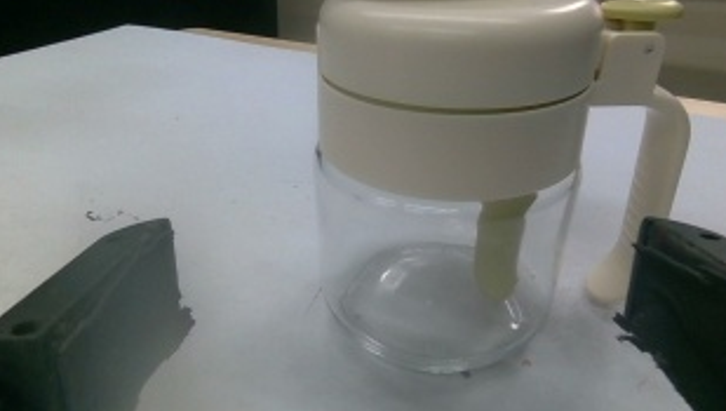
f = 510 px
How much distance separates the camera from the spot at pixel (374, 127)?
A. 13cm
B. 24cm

A

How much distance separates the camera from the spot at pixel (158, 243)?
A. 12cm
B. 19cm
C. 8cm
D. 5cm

C

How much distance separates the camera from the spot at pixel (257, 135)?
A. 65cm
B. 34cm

B

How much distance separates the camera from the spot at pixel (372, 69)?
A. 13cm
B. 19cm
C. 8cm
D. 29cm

A

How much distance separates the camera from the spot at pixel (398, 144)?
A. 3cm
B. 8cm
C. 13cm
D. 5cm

C

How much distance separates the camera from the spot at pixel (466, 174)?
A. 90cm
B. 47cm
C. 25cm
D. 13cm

D

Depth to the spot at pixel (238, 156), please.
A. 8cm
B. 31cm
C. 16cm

B

